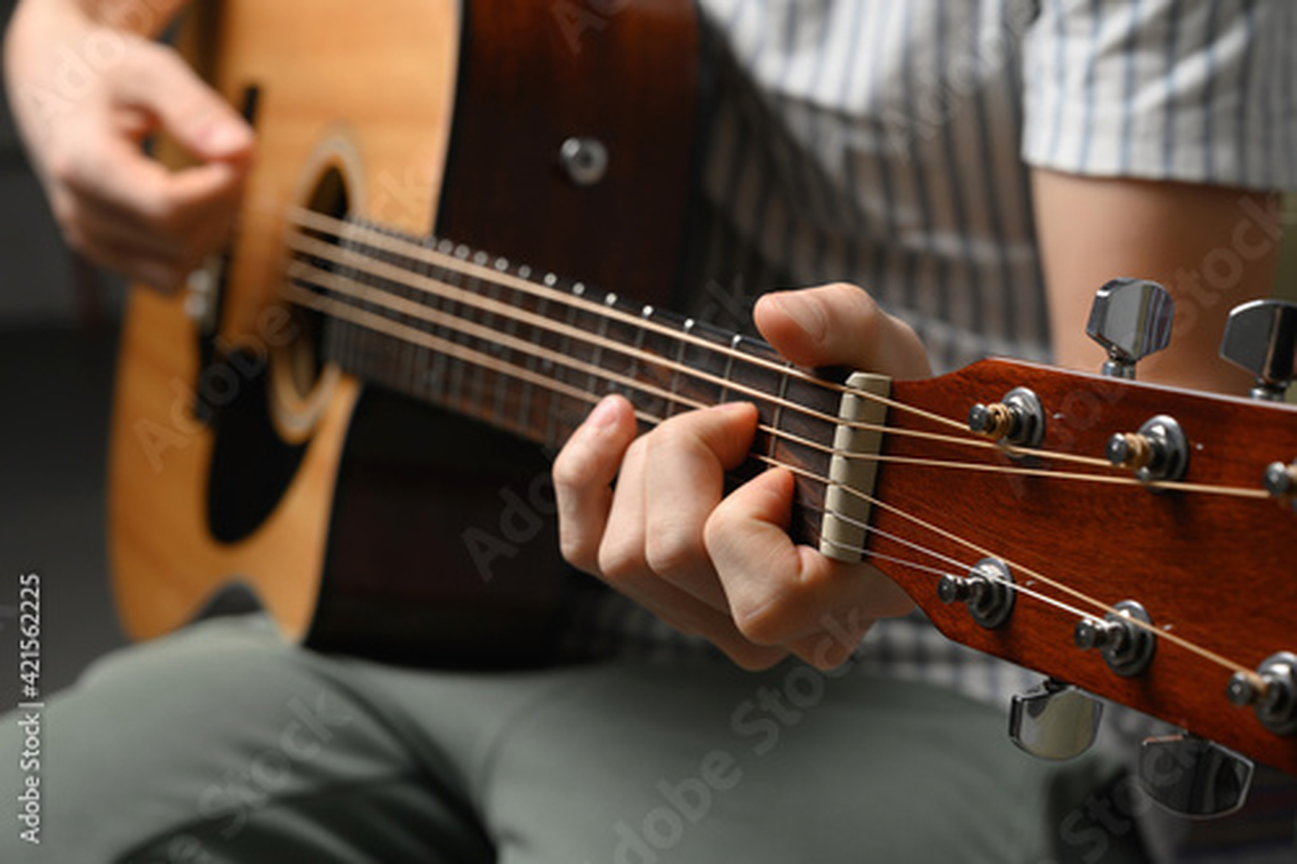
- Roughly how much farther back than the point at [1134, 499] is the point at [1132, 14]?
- 10.5 centimeters.
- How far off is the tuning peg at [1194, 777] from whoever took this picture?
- 37.1 centimeters.
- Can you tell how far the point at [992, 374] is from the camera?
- 39.9 centimeters.
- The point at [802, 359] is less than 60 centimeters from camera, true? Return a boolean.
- True
